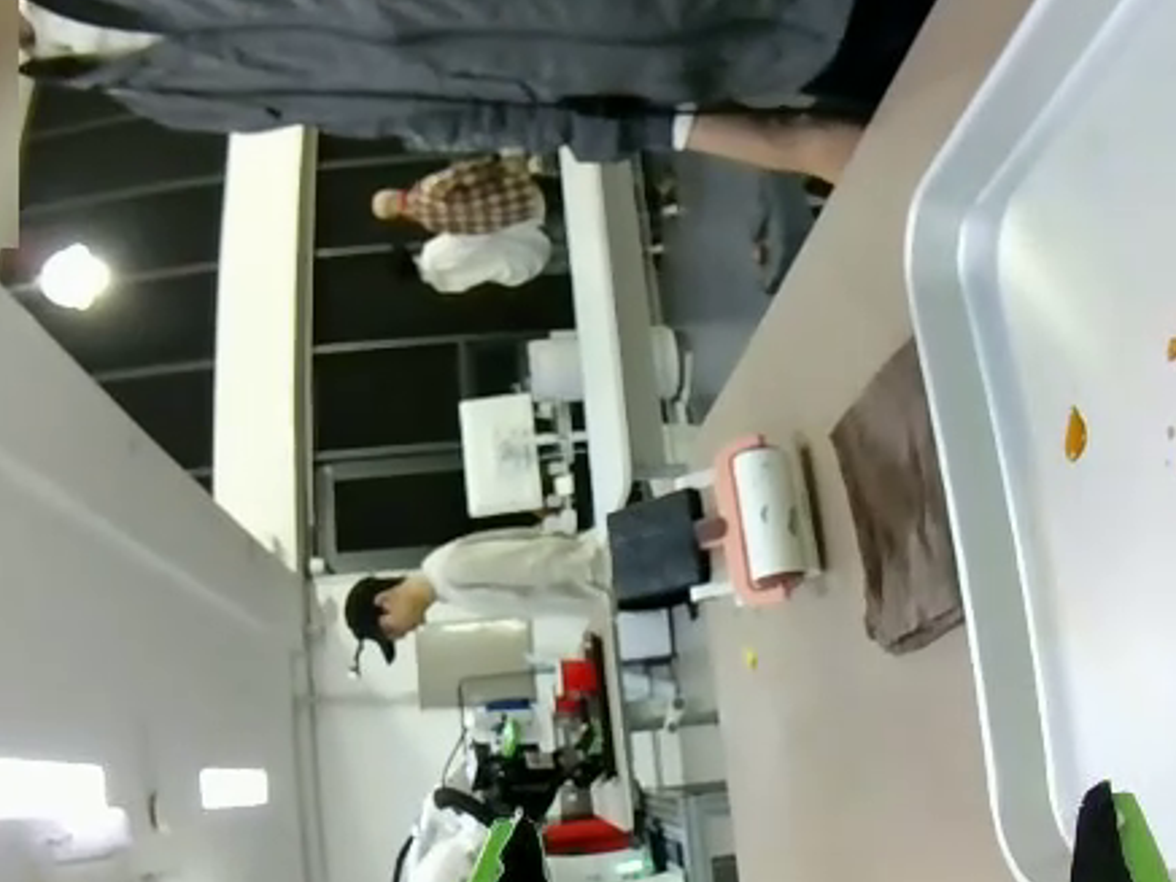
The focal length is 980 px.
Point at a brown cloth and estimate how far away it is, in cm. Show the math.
Pixel: (883, 443)
Opposite edges: (872, 381), (921, 646)
Apparent span = sqrt((921 - 872)^2 + (646 - 381)^2) = 269 px
True span ≈ 16.9 cm
Depth = focal length * true span / apparent span = 980 * 16.9 / 269 = 61.6 cm
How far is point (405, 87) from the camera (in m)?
0.645
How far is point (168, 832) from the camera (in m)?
3.516
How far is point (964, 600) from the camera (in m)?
0.459
